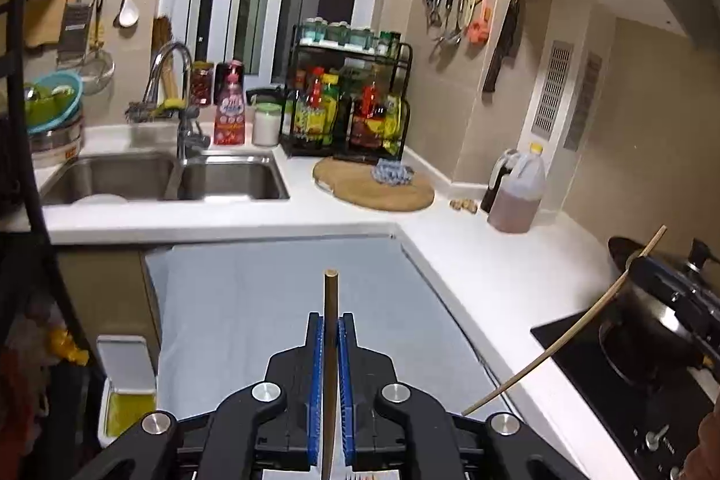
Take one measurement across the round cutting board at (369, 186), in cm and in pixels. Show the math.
Real span ≈ 33.8 cm
Opposite edges: (313, 177), (433, 197)
Span in pixels = √((433 − 313)² + (197 − 177)²) = 122 px
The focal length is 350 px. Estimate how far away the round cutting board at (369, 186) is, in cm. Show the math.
Depth = focal length × real span ÷ span in pixels = 350 × 33.8 ÷ 122 = 97.0 cm
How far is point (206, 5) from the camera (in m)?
1.004
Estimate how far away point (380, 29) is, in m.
1.125
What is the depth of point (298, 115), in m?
1.063
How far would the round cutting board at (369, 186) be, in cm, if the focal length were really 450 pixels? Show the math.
Depth = focal length × real span ÷ span in pixels = 450 × 33.8 ÷ 122 = 124.7 cm
